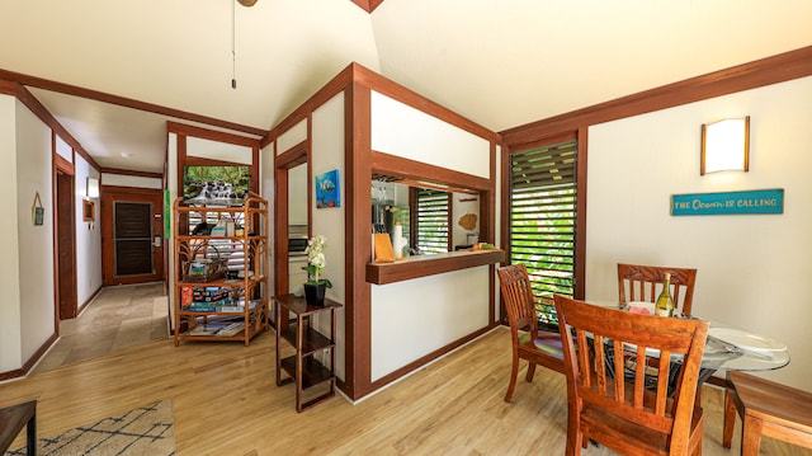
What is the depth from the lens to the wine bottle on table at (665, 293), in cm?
165.1
